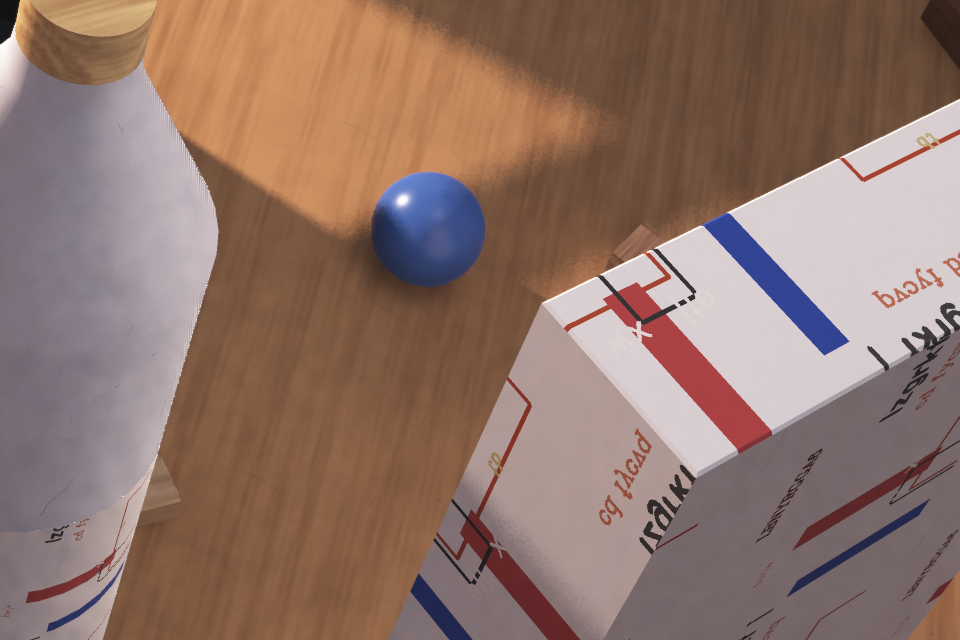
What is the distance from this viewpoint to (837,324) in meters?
0.593

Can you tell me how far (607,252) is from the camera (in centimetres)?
100.7

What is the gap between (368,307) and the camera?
957 mm

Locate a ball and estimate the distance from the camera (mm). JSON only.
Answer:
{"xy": [428, 229], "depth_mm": 938}

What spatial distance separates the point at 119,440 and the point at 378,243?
302 mm

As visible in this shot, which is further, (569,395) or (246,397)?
(246,397)

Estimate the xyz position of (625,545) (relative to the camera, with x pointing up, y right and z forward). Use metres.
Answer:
(-0.051, 0.033, 0.583)

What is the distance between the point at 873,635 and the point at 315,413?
222mm

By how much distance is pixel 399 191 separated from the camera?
94.7 centimetres

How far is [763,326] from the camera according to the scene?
586 millimetres

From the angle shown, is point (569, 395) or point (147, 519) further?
point (147, 519)

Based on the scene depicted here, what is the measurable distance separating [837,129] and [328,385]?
0.914 ft

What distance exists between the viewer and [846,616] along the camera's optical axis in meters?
0.764

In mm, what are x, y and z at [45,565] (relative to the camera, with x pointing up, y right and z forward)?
(-66, -116, 689)

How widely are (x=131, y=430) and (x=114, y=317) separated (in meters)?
0.051

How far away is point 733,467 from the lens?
1.859ft

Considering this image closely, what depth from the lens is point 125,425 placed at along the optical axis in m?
0.654

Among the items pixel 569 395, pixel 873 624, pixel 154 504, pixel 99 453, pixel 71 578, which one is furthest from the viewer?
pixel 154 504
